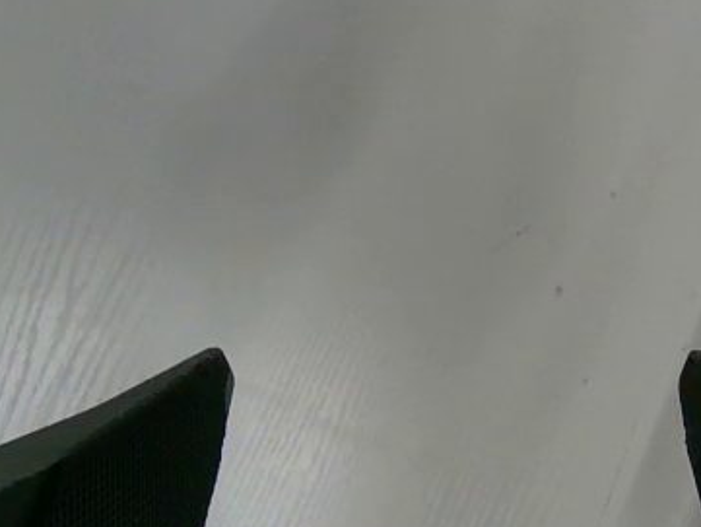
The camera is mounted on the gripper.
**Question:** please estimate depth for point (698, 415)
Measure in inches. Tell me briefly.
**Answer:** Point (698, 415) sits 5.2 inches from the camera.

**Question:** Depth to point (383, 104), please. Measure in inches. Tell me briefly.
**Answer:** The z-distance from the camera to point (383, 104) is 12.8 inches.

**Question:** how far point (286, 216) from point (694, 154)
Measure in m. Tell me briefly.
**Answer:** Between point (286, 216) and point (694, 154), the distance is 0.200 metres.

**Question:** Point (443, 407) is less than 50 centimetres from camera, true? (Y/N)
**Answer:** Y

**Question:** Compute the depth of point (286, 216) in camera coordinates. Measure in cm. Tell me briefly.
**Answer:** The camera is separated from point (286, 216) by 32.3 centimetres.

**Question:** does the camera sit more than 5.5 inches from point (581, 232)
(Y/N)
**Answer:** Y

